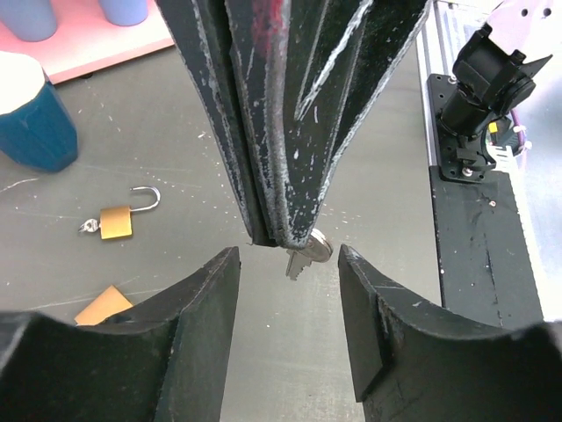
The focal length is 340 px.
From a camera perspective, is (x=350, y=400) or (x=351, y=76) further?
(x=350, y=400)

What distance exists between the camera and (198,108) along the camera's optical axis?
47.3 centimetres

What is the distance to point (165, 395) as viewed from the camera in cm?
6.5

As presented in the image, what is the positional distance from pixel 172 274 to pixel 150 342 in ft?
1.077

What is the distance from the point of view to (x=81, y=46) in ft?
1.528

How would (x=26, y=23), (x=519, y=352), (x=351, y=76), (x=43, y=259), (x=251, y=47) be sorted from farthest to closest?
(x=26, y=23), (x=43, y=259), (x=351, y=76), (x=251, y=47), (x=519, y=352)

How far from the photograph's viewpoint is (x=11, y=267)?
1.155 feet

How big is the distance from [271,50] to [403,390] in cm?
6.7

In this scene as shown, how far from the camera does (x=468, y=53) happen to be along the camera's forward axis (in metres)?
0.395

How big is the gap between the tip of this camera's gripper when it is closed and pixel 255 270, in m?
0.237

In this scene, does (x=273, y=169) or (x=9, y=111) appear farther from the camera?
(x=9, y=111)

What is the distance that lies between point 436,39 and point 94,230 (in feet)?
2.027

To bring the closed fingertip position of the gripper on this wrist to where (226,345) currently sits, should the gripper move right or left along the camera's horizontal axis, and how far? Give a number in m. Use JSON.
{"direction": "left", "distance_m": 0.021}

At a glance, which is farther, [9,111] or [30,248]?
[30,248]

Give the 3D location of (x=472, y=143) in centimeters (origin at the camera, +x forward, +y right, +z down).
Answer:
(47.9, 26.4, -9.5)

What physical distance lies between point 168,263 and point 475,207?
387 millimetres

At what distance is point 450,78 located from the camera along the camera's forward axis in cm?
54.2

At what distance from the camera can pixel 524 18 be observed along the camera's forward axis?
33.5cm

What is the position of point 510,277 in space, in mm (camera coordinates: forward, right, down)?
(403, 267, 78)

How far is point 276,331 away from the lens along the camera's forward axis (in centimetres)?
35.3

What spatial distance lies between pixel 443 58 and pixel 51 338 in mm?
670

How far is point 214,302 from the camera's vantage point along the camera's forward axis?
0.101 metres

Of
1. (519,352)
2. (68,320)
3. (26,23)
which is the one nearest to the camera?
(519,352)

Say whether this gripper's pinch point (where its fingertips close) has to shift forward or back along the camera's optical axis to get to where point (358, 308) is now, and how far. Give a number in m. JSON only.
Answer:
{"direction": "back", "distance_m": 0.048}

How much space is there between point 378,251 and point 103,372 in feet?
1.255

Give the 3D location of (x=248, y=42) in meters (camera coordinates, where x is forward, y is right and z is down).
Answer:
(0.065, -0.007, -0.032)

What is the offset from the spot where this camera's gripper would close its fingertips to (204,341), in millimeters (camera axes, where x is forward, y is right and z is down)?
(-59, -22, 15)
